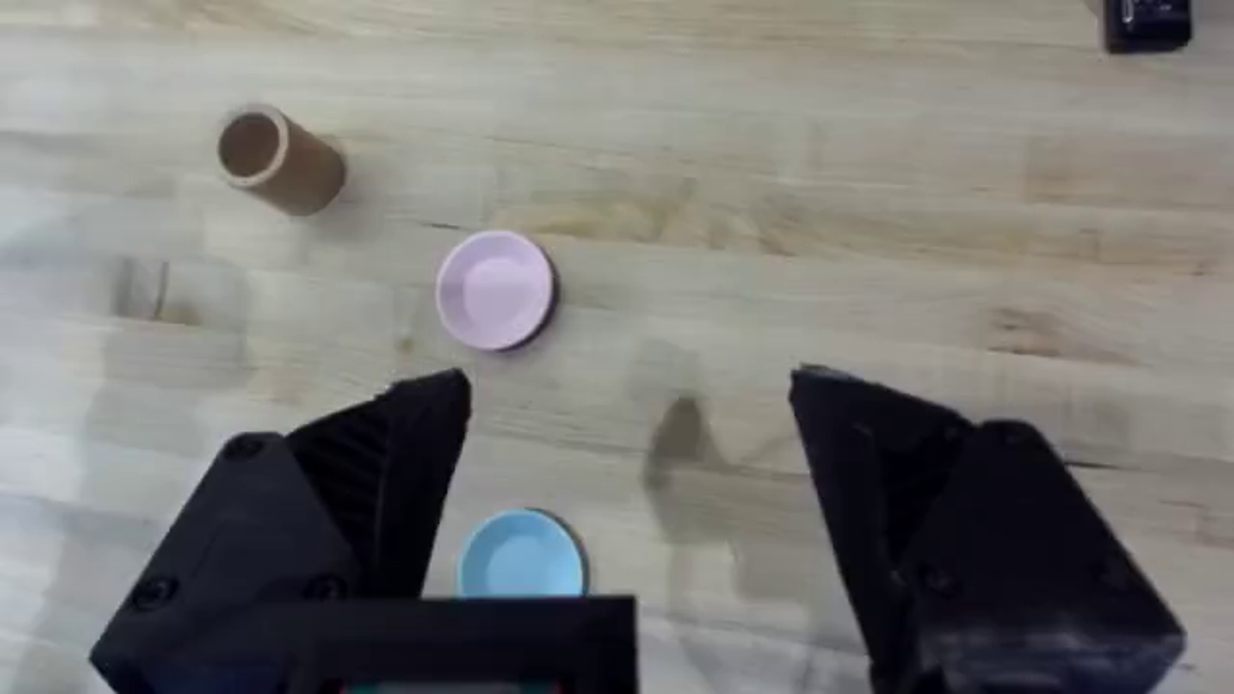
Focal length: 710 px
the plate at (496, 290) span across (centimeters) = 8
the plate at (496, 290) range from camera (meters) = 0.47
